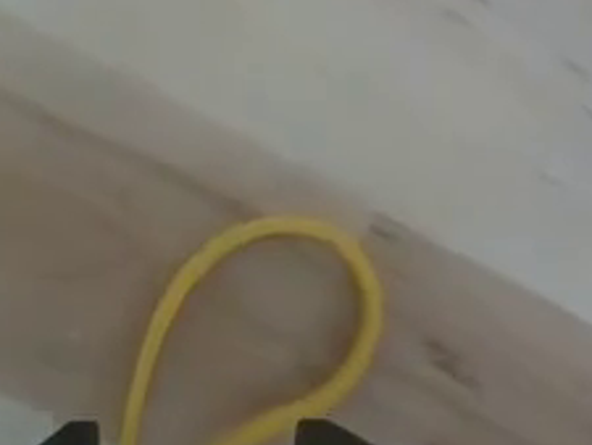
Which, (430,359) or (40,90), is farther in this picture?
(430,359)

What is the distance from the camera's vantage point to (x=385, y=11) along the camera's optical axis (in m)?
0.110

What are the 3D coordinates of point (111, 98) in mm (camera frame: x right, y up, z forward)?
(-22, 15, 102)

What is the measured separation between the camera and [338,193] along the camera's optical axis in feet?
0.369

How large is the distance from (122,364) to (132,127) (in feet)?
0.100

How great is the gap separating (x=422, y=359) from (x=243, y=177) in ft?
0.116

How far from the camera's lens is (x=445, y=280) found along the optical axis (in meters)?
0.119

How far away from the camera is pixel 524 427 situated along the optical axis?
0.126 metres

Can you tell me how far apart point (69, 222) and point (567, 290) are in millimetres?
67

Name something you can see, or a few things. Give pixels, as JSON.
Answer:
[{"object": "yellow band", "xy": [253, 354]}]

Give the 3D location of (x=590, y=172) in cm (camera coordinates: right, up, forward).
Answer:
(3.7, 0.6, 12.1)

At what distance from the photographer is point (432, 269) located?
11.8cm

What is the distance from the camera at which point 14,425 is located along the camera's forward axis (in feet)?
0.345

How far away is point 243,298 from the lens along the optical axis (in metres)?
0.111

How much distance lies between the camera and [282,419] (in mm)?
115
